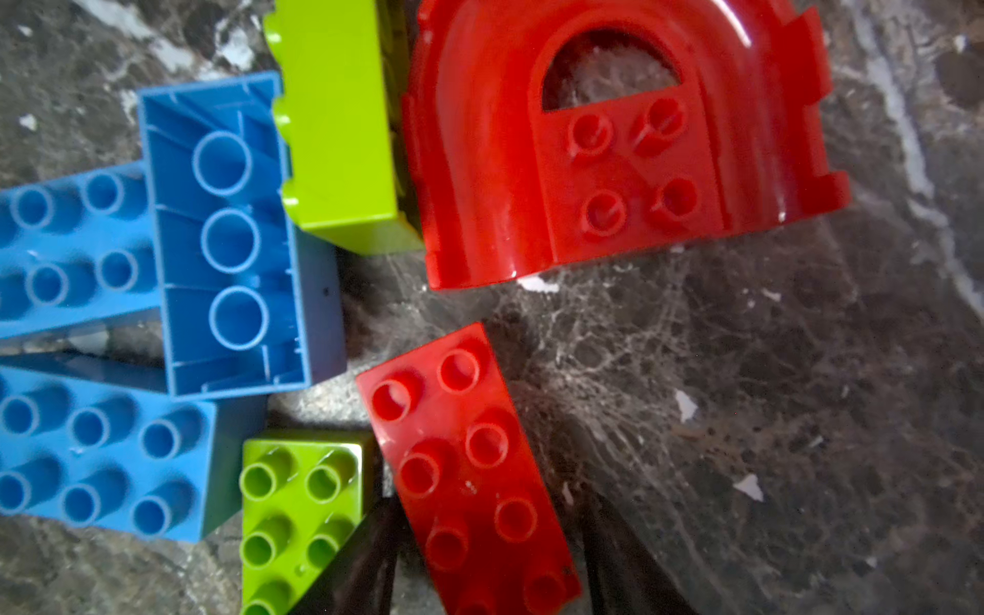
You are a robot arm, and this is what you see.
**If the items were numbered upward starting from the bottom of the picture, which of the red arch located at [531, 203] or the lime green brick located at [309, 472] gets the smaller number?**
the lime green brick

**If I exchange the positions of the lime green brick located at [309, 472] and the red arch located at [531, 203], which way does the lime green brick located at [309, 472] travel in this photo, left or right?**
right

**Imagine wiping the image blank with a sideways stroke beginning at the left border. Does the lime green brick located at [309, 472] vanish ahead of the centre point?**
yes

